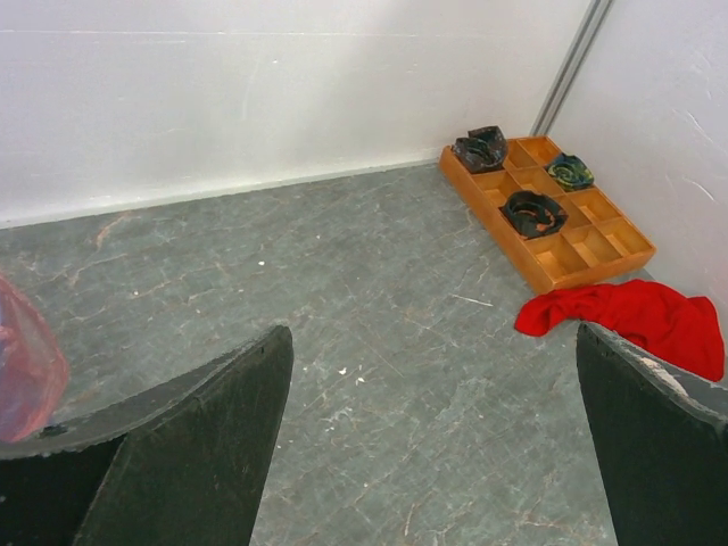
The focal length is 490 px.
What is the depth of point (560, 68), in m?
0.980
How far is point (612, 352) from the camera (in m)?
0.119
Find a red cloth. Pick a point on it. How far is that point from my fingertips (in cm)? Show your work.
Where the fingertips would meet: pixel (432, 336), depth ≈ 14.9 cm
Red cloth: pixel (667, 321), depth ≈ 77.6 cm
Forward = object depth - fingertip depth = 77.6 - 14.9 = 62.7 cm
Right of the fingertips ≈ 36.3 cm
Down from the fingertips ≈ 5.5 cm
Total distance = √(forward² + right² + down²) = √(62.7² + 36.3² + 5.5²) = 72.7 cm
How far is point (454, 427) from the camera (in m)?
0.604
